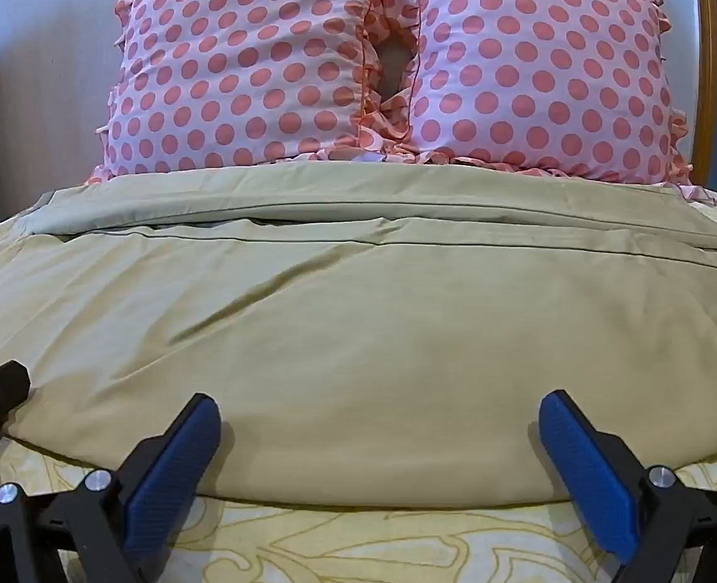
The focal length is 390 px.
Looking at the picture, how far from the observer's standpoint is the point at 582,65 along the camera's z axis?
0.34 metres

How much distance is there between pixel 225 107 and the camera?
0.43 meters

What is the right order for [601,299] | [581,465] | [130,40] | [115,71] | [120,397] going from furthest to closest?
[115,71], [130,40], [601,299], [120,397], [581,465]

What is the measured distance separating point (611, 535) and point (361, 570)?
0.184ft

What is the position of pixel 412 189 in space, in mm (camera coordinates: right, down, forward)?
(46, -87, 318)

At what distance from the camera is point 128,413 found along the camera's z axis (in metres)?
0.11

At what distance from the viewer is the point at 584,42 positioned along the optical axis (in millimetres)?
337

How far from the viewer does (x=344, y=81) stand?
0.44m

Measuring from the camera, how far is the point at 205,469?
0.10 metres

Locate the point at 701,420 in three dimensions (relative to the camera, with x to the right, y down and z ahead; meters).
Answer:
(0.116, 0.045, 0.086)

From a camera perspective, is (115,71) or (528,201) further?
(115,71)

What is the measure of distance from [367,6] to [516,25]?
20.4 cm

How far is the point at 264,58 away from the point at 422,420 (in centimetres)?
48.3

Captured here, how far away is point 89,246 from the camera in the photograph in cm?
25.5

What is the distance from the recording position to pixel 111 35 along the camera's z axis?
489 millimetres

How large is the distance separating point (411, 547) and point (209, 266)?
18.4 cm

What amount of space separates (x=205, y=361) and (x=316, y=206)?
15.2 centimetres

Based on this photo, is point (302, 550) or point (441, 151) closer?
point (302, 550)

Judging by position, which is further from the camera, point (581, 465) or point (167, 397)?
point (167, 397)

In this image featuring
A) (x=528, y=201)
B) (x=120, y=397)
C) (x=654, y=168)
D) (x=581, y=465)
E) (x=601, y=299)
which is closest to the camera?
(x=581, y=465)

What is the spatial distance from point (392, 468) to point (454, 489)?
18 mm

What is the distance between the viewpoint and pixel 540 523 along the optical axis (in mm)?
76

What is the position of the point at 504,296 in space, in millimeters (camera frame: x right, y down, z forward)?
(68, 2, 170)
